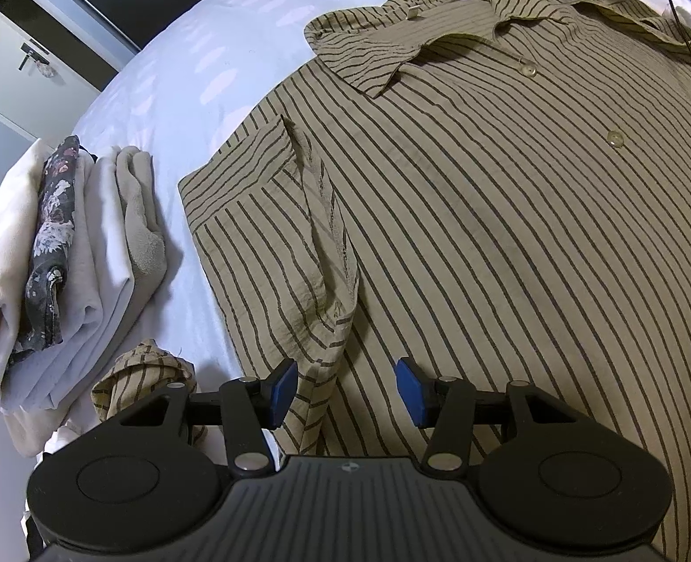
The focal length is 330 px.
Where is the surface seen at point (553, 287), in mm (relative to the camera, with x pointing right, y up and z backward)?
(117, -4, -160)

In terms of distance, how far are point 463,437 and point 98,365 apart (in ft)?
1.19

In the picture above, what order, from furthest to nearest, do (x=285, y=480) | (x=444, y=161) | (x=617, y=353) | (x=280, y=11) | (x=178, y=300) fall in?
1. (x=280, y=11)
2. (x=178, y=300)
3. (x=444, y=161)
4. (x=617, y=353)
5. (x=285, y=480)

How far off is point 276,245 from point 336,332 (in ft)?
0.28

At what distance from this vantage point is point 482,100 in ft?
0.71

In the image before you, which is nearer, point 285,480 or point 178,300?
point 285,480

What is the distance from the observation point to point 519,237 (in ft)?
0.58

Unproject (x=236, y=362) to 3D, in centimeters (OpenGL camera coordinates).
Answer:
(-7.8, -5.8, -22.3)

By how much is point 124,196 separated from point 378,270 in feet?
0.96

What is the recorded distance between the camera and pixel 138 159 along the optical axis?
359 mm

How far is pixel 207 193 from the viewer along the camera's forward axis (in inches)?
10.61

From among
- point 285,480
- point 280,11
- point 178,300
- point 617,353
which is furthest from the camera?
point 280,11

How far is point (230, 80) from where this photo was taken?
1.219 feet

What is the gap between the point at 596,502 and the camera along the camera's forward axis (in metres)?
0.04

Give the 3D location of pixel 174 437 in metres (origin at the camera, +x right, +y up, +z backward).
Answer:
(-0.039, -0.035, -0.062)

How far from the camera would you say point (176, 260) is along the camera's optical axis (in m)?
0.28

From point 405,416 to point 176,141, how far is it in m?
0.41

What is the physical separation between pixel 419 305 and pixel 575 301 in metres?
0.09

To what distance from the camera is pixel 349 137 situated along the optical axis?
9.74 inches

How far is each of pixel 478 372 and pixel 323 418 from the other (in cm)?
9.1

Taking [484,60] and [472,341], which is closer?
[472,341]

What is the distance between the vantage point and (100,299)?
231mm
